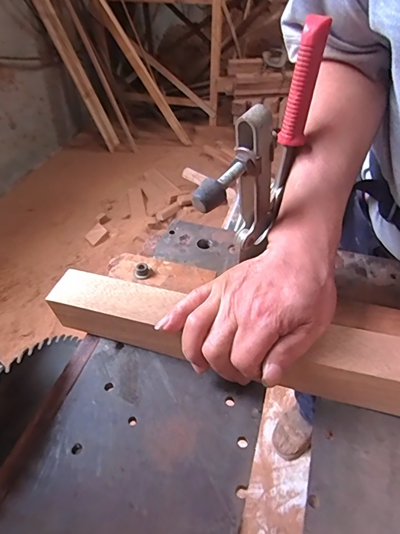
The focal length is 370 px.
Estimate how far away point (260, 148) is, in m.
0.282
